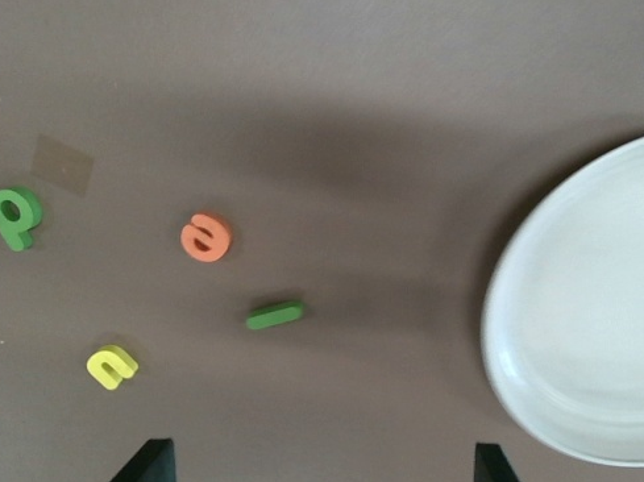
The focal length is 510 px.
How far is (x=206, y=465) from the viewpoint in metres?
0.34

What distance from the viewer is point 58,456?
347mm

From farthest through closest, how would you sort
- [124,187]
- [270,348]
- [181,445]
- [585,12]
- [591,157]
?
[181,445] → [270,348] → [124,187] → [591,157] → [585,12]

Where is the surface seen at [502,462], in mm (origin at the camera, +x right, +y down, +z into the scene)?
(47, 58, 127)

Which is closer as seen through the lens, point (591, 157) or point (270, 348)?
point (591, 157)

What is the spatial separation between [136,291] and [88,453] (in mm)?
130

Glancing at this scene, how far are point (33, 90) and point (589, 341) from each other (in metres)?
0.33

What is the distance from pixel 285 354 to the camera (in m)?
0.30

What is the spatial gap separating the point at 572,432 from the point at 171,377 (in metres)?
0.24

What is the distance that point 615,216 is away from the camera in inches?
10.06

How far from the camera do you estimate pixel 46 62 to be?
0.26 m

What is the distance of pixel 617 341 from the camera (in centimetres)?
27.8

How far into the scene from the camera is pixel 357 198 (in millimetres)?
270

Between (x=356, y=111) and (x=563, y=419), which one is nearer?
(x=356, y=111)

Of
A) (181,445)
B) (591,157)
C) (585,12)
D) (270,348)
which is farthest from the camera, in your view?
(181,445)

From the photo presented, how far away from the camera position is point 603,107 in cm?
24.2

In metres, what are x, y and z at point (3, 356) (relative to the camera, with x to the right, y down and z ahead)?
(-0.196, 0.071, 0.324)

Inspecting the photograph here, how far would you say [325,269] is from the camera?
28.5 cm

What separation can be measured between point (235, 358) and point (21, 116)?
171mm

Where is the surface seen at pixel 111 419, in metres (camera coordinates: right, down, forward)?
(-0.136, 0.115, 0.333)

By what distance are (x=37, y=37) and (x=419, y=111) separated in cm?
18.8

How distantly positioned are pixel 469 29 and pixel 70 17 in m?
0.19

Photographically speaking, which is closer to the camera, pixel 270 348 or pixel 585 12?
pixel 585 12
